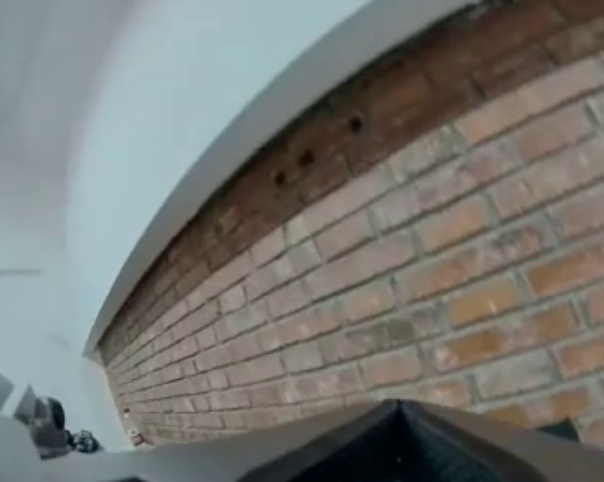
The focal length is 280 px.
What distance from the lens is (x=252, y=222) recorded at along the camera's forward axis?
663 millimetres

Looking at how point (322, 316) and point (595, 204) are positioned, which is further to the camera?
point (322, 316)

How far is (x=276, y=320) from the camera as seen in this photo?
1.985 feet

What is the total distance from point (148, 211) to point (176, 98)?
0.27 m

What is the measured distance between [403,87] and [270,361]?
61.0 cm

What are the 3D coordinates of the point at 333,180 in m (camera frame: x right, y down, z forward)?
(0.054, -0.111, 0.509)

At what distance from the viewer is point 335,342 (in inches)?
19.44

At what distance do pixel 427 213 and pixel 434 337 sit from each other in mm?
191

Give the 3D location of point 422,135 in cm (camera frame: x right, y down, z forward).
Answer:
(17.7, -16.9, 39.6)

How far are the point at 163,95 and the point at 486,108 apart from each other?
29.90 inches

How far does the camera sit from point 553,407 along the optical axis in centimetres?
23.6

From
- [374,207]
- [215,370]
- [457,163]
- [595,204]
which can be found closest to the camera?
[595,204]

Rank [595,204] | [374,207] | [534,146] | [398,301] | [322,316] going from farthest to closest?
[322,316]
[374,207]
[398,301]
[534,146]
[595,204]

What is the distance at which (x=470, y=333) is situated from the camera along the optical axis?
1.084 ft

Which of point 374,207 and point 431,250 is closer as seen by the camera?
point 431,250

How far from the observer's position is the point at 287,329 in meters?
0.58

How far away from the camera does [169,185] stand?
25.04 inches

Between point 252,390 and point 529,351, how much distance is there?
0.63 meters

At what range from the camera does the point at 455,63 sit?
0.36m

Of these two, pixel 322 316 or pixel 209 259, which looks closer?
pixel 322 316

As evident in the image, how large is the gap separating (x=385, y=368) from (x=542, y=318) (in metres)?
0.26

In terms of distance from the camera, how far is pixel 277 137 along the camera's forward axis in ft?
2.02

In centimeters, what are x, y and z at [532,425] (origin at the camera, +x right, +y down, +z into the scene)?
(30.5, 26.5, 25.0)
